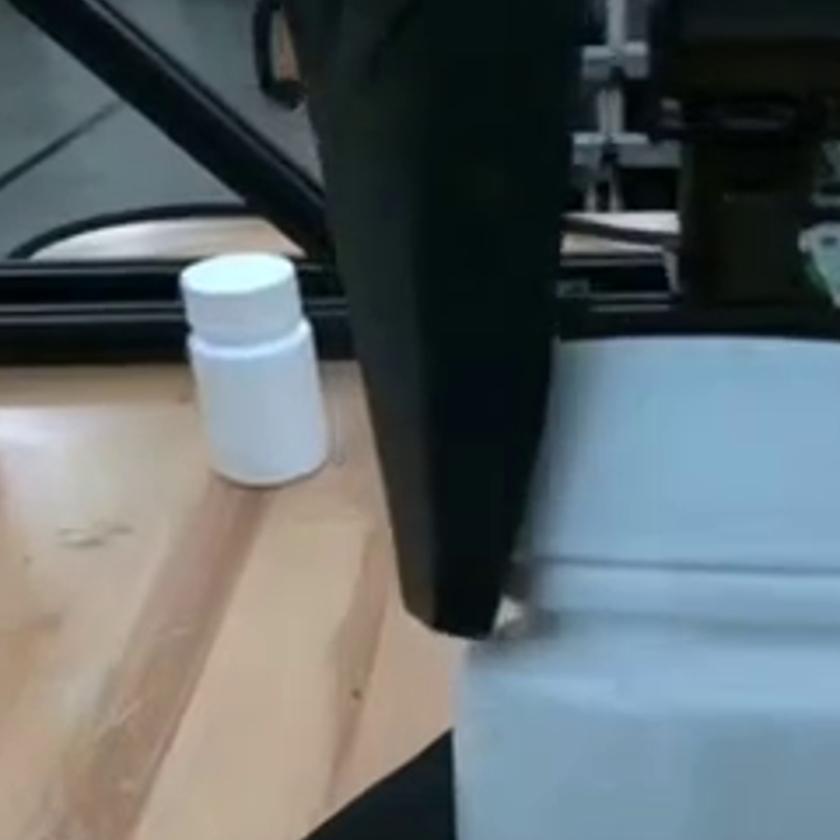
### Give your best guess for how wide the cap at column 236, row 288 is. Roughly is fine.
3 cm

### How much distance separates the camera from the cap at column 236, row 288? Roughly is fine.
36 cm

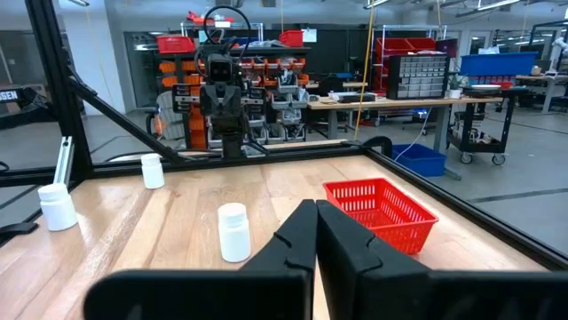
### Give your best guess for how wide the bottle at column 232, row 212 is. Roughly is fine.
4 cm

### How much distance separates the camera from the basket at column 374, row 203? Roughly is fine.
50 cm

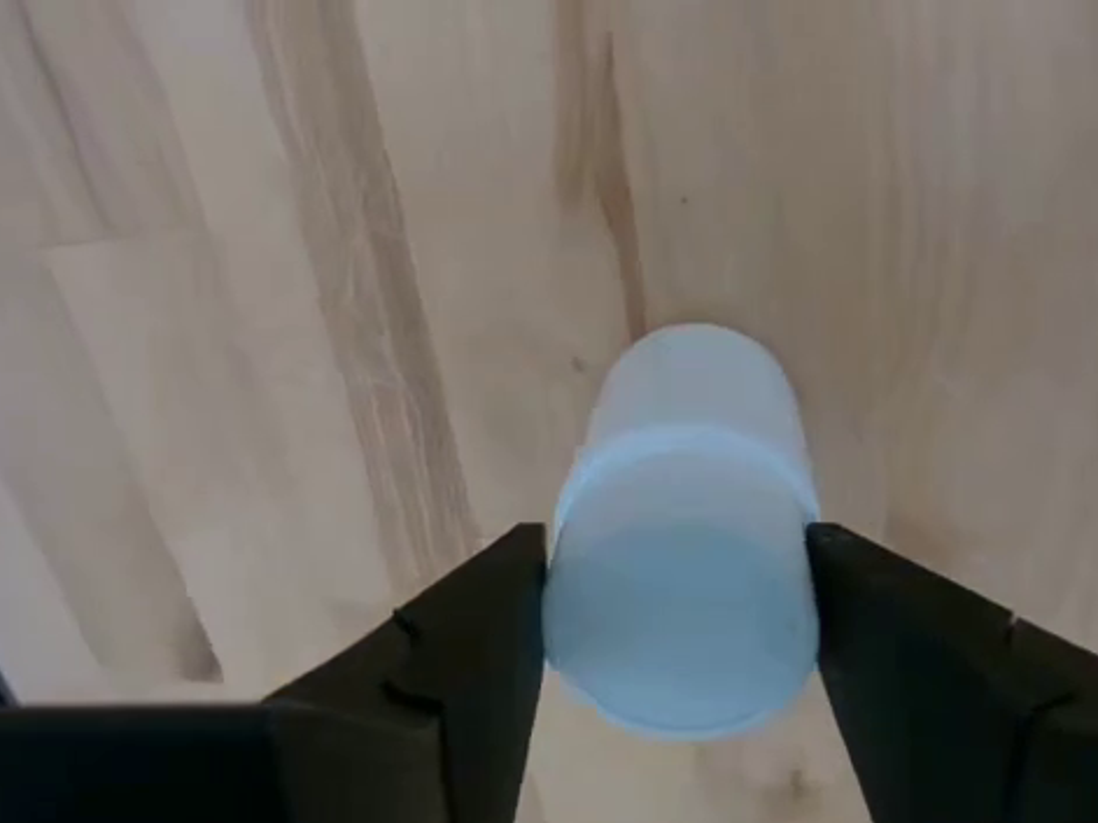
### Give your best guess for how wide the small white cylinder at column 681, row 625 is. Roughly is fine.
3 cm

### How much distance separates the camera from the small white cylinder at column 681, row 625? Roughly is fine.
9 cm

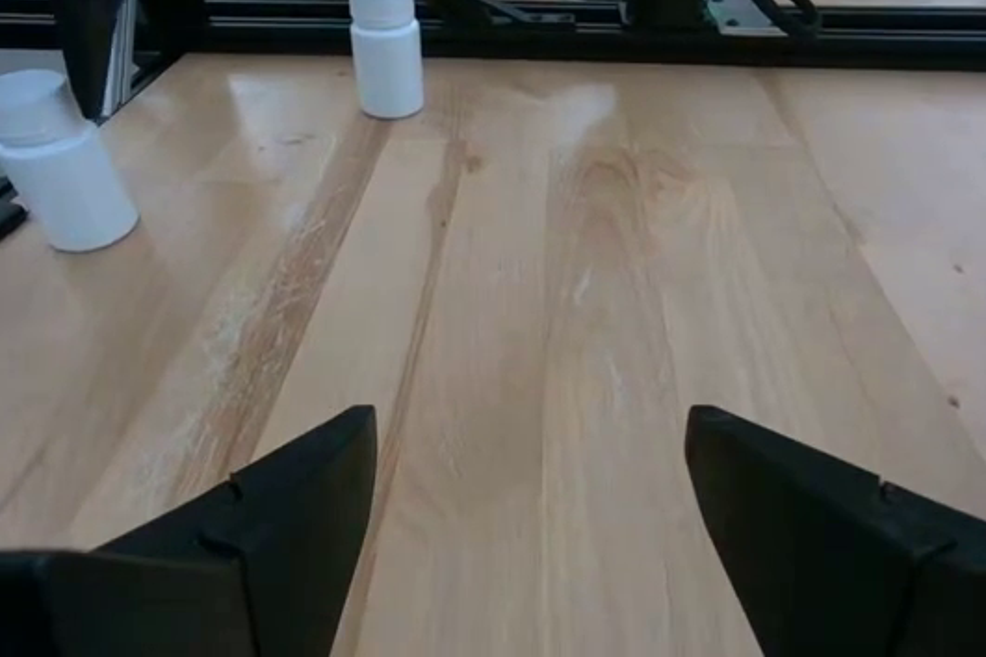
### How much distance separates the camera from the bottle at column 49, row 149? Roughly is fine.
25 cm

